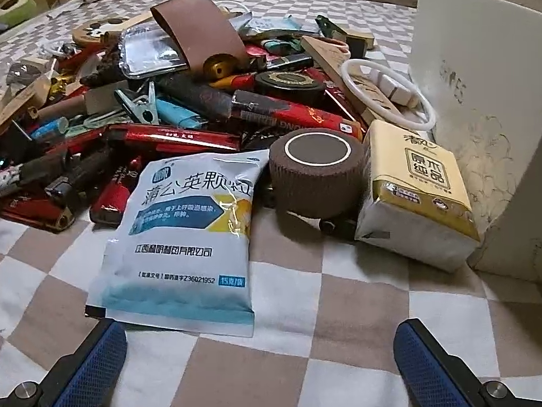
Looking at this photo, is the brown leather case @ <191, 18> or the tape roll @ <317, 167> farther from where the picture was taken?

The brown leather case is more distant.

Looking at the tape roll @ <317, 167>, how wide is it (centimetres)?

Somewhere near 3.9 cm.

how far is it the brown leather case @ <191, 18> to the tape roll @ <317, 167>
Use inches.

Straight line: 7.2 in.

